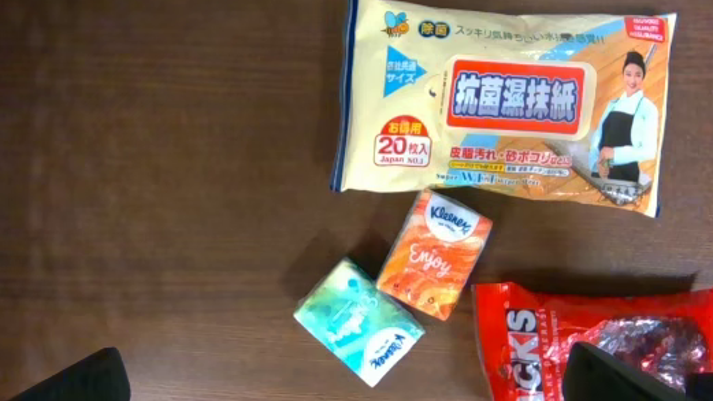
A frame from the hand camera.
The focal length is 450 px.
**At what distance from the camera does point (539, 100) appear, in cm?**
29.1

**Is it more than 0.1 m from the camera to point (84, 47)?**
yes

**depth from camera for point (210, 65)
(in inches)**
13.4

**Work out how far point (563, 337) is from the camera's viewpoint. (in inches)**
11.0

